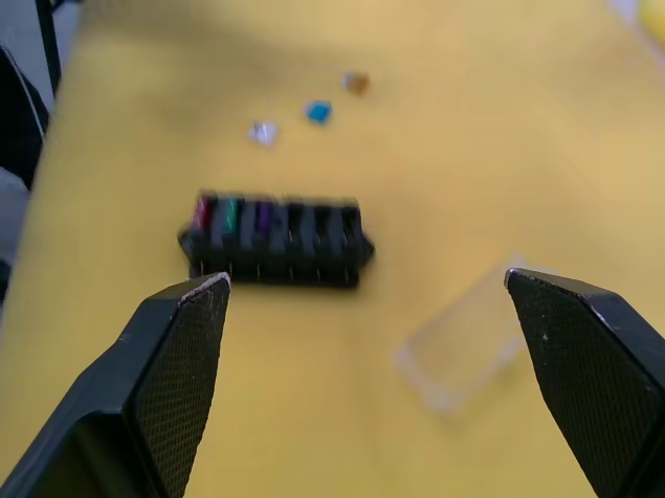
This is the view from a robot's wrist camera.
Distance of point (367, 263) relative to point (349, 289), in cm? Just the number. 1.8
Estimate depth: point (361, 401). Report lengths in cm. Just the number. 19.7
In this picture, how far from the camera is point (394, 361), in cm? Just the number. 20.9
For this image, determine the depth of point (513, 295). Report lengths in cm. Just the number. 10.2
At what distance from the camera does point (349, 289) appear, in cm? Just the number. 23.1
